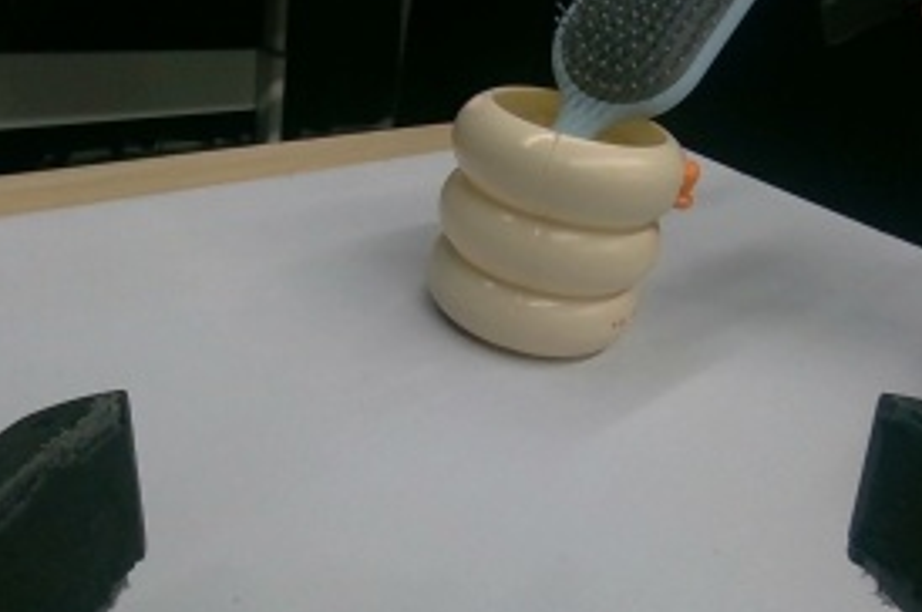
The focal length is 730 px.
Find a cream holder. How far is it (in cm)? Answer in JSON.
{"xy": [556, 200], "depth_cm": 28.8}
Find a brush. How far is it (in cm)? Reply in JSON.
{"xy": [651, 18], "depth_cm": 30.5}
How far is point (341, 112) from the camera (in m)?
2.09
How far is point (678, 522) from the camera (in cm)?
27.0
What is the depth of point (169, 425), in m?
0.26
